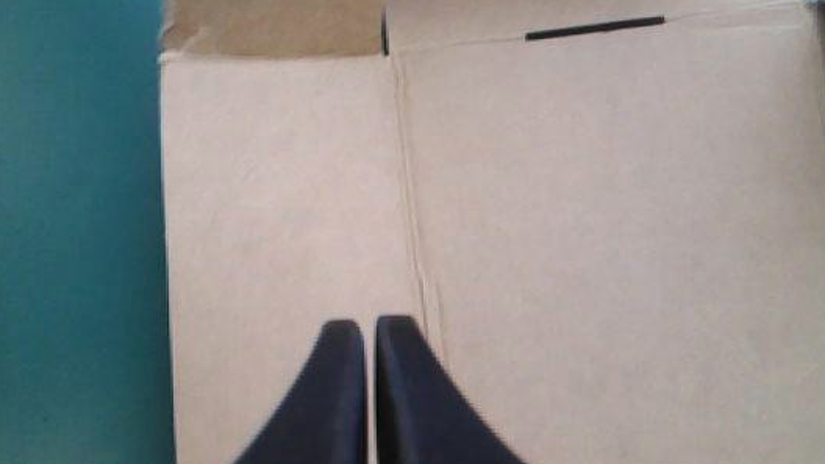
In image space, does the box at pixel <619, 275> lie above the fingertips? Yes.
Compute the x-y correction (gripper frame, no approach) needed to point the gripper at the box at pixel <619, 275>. It's 112 mm to the right and 90 mm down.
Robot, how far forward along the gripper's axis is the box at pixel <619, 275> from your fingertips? Looks like 198 mm.
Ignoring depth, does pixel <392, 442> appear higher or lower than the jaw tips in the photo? In the photo, pixel <392, 442> appears lower than the jaw tips.
